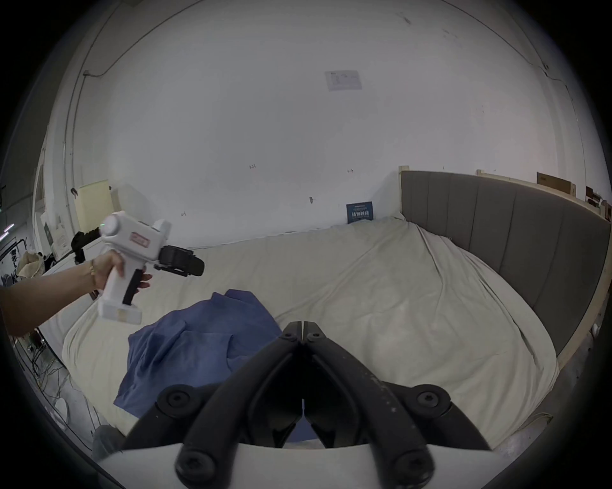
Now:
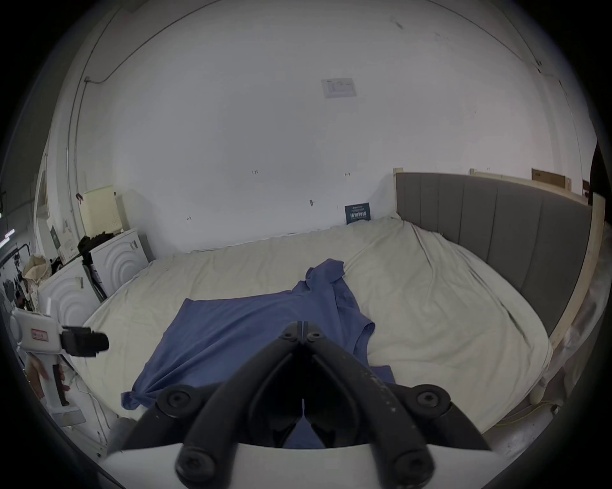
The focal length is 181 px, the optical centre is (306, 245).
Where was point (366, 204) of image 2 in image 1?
[369, 203]
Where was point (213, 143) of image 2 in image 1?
[210, 136]
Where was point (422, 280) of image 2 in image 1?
[430, 291]
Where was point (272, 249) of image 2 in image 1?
[268, 249]
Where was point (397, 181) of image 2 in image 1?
[402, 179]
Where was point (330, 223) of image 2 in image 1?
[330, 223]
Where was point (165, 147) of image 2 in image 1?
[162, 140]
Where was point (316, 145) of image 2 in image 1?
[317, 140]
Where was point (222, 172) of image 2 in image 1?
[218, 166]
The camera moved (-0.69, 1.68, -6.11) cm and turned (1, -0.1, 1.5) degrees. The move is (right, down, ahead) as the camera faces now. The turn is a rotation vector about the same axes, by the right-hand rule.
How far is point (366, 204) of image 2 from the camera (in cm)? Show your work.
Match in image 1: (369, 203)
Lens distortion: small
With the camera's turn undone = (369, 203) rotated by (-1, 0.1, -1.5) degrees = (368, 205)
Parallax in x = 368 - 366 = 2 px, too small to triangulate
Depth ≈ 119.8 cm
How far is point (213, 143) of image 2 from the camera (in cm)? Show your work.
Match in image 1: (210, 136)
Lens distortion: too large to triangulate
Depth ≈ 104.7 cm
